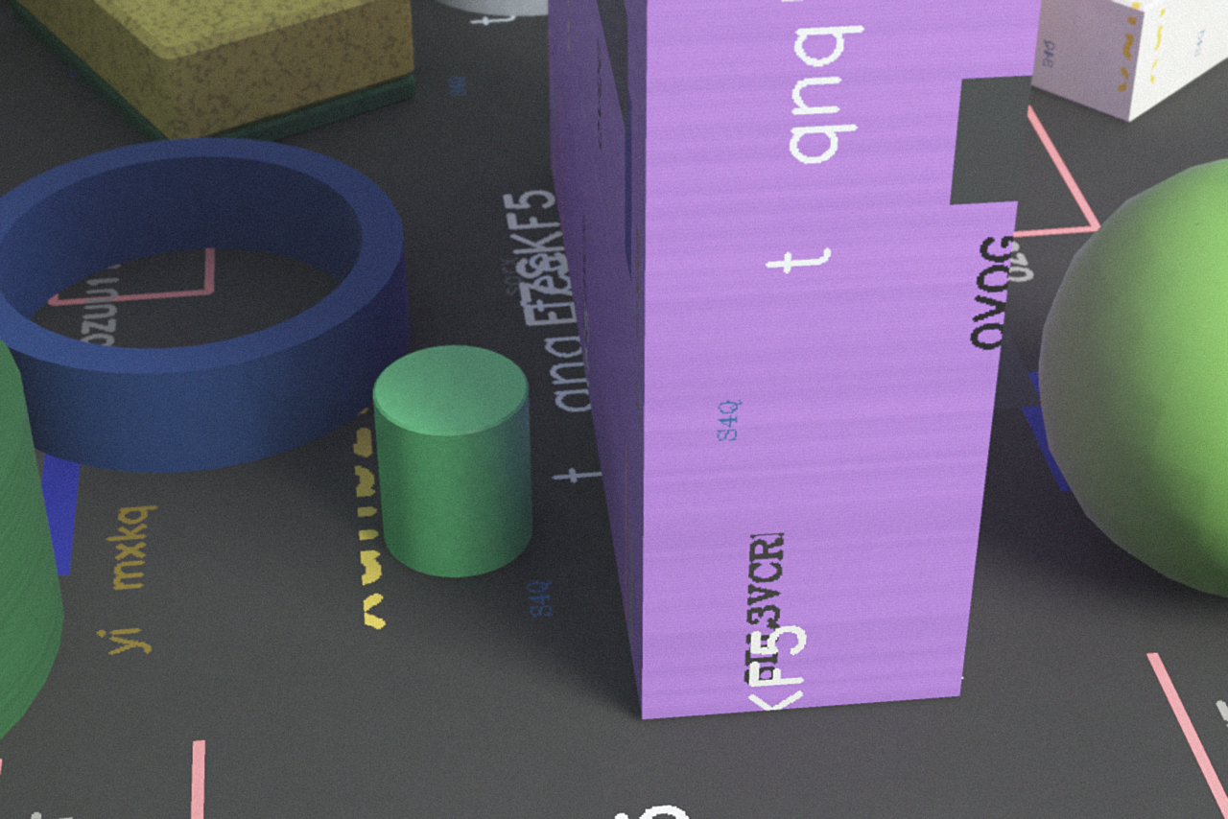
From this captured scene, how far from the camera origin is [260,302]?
1.655ft

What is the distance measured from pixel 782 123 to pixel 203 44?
24.4cm

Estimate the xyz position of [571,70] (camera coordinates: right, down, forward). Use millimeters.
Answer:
(-9, -69, 466)

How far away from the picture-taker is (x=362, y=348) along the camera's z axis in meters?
0.464

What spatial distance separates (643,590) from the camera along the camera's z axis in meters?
0.379

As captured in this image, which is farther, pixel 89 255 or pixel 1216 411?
pixel 89 255

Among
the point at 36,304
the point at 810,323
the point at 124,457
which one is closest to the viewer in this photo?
the point at 810,323

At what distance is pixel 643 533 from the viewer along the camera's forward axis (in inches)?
14.65

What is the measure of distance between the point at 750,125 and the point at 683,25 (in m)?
0.019

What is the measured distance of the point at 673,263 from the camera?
0.342 m

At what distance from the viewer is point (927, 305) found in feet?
1.152

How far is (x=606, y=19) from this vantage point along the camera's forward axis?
0.380m

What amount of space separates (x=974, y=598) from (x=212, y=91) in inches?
9.09

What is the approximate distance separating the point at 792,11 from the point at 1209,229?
0.106 metres

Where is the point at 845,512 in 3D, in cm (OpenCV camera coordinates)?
(3.8, 1.7, 37.3)

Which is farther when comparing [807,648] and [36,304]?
[36,304]

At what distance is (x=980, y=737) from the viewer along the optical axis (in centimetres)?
39.3

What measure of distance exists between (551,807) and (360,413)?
0.119m

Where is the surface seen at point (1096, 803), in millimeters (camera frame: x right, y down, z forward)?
(80, 65, 380)

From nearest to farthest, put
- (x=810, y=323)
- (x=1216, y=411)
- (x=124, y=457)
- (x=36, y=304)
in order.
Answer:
1. (x=810, y=323)
2. (x=1216, y=411)
3. (x=124, y=457)
4. (x=36, y=304)

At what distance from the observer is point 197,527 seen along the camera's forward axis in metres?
0.440

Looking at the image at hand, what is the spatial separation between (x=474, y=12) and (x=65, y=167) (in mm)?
153
